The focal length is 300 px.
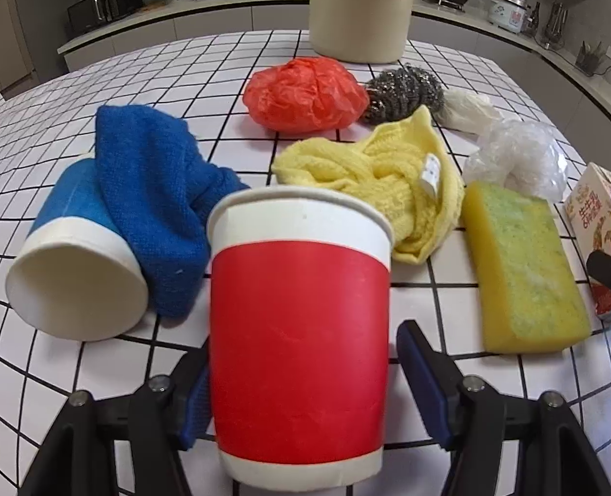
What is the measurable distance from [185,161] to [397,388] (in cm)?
13.7

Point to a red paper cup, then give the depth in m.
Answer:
(299, 339), 0.072 m

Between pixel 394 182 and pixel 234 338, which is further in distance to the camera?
pixel 394 182

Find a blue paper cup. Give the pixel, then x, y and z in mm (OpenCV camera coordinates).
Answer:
[74,257], at (-86, 4, 86)

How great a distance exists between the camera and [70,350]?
117 mm

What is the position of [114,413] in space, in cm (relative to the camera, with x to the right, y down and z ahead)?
(-5.7, 4.9, 6.5)

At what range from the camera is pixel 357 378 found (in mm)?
74

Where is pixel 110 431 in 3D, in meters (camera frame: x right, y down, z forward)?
(-0.057, 0.054, 0.060)

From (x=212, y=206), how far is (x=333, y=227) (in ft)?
0.244

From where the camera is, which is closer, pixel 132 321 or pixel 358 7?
pixel 132 321

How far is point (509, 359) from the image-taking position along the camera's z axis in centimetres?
11.7

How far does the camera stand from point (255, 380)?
0.233 ft

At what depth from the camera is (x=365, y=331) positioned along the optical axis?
0.079m

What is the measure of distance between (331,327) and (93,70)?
61.3 centimetres

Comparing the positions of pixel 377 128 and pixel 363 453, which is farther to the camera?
pixel 377 128

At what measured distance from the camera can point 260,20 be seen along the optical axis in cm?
118.0

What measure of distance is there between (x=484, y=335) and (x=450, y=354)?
21mm

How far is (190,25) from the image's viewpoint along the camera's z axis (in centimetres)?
116.8

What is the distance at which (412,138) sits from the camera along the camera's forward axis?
0.145m

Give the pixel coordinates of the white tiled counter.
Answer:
[55,393]

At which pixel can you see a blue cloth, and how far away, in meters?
(152, 198), 0.116 meters
